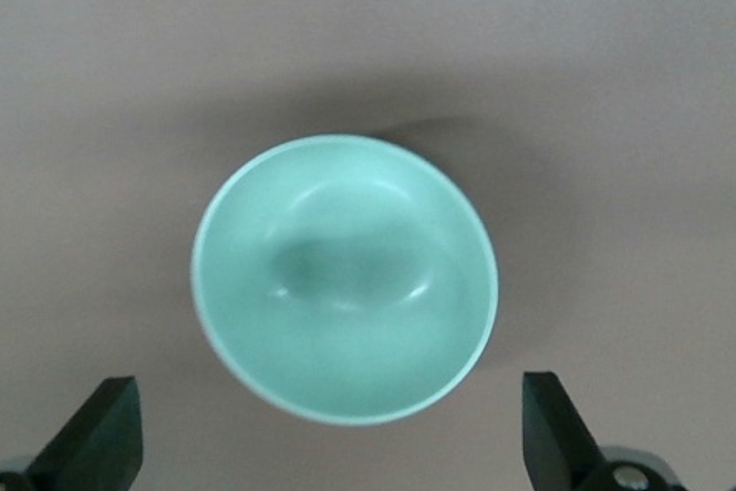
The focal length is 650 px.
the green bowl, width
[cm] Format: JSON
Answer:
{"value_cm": 13.6}
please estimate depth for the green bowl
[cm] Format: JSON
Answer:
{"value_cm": 32.6}
